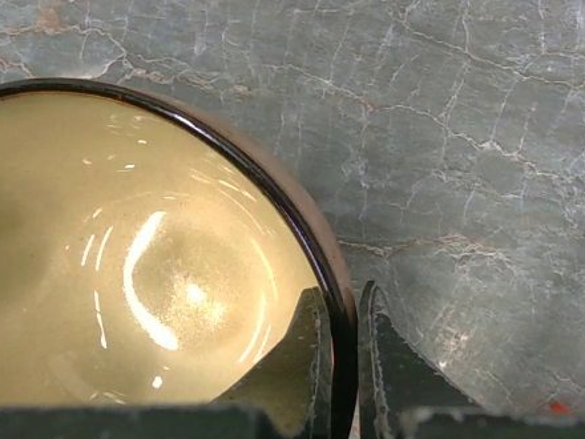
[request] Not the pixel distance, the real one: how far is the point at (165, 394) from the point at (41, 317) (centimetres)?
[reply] 4.5 centimeters
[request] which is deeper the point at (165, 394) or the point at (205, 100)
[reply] The point at (205, 100)
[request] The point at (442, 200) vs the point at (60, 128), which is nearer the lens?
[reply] The point at (60, 128)
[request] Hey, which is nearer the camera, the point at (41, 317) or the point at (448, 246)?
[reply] The point at (41, 317)
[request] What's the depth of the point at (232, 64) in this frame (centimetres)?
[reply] 23.8 centimeters
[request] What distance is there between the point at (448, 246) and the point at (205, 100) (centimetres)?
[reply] 11.3 centimeters
